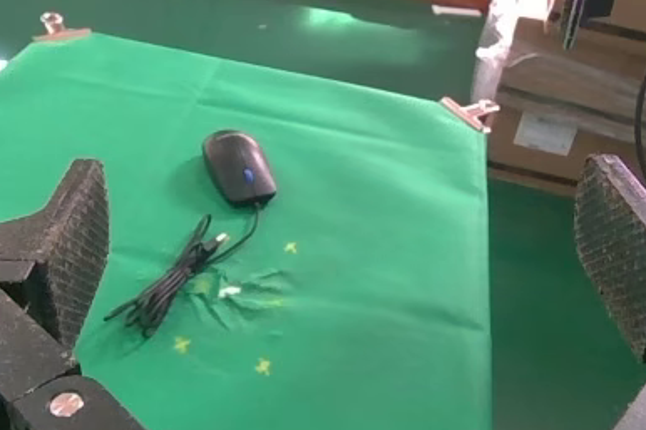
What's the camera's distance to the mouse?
69.5 cm.
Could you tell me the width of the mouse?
5.7 cm.
